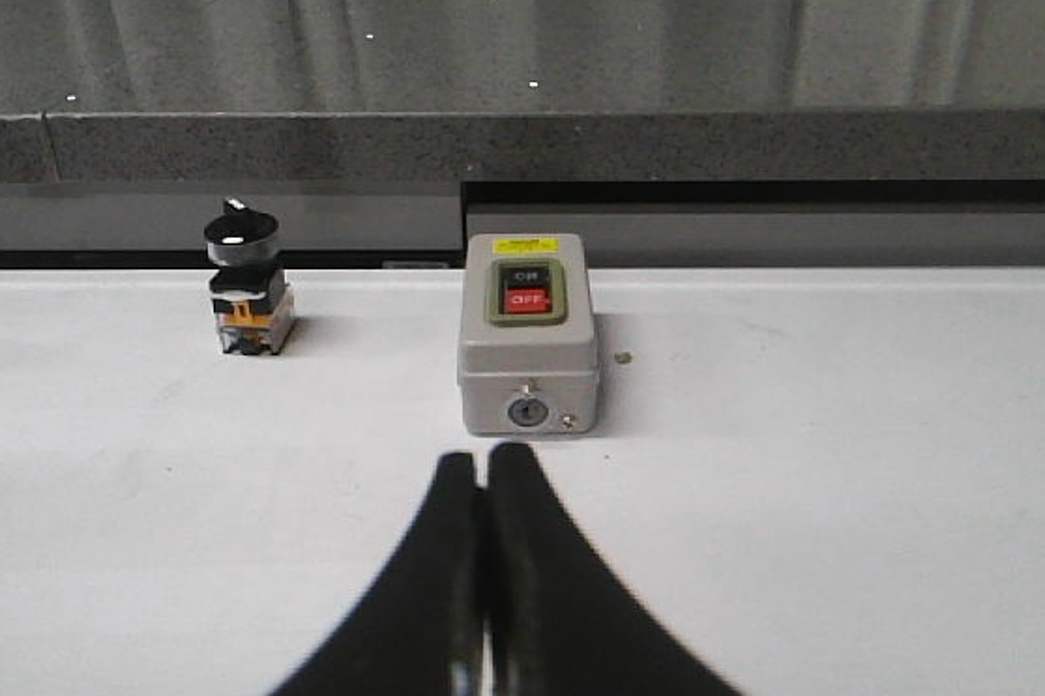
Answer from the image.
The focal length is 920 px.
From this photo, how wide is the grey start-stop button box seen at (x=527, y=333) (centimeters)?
I'd say 5.4cm.
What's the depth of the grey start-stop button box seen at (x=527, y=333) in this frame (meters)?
The grey start-stop button box seen at (x=527, y=333) sits about 0.377m away.
